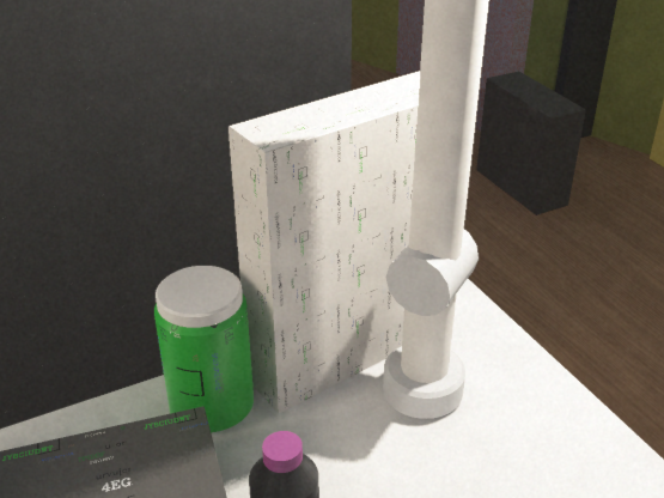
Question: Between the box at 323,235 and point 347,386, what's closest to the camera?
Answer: the box at 323,235

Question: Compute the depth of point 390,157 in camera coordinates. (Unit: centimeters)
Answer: about 74.1 cm

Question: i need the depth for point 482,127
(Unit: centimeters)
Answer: about 282.2 cm

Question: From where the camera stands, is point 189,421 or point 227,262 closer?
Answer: point 189,421

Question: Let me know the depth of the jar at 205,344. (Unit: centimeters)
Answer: about 73.0 cm

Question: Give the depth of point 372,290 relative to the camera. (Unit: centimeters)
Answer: about 81.4 cm

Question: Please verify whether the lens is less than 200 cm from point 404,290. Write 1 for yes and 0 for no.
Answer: 1

